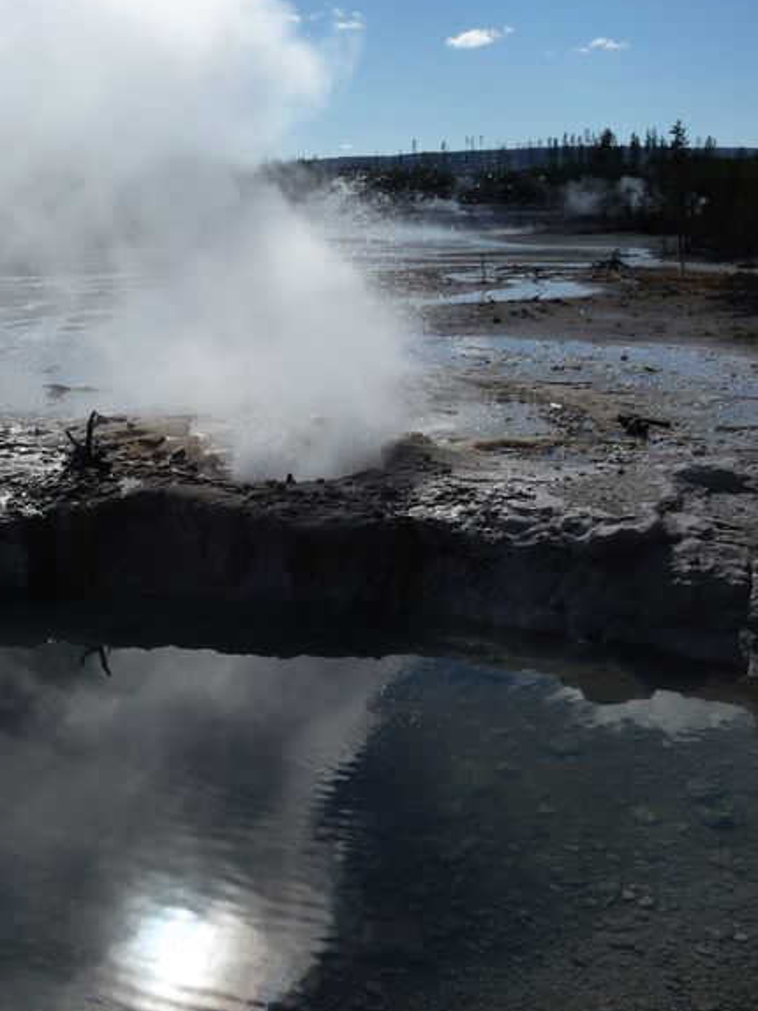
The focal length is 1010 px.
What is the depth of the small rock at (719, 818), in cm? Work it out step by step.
Edges: (699, 818), (736, 822)
True size ≈ 14.5 cm
Apparent size = √((736 − 699)² + (822 − 818)²) = 37 px
Depth = focal length × true size ÷ apparent size = 1010 × 14.5 ÷ 37 = 395.8 cm
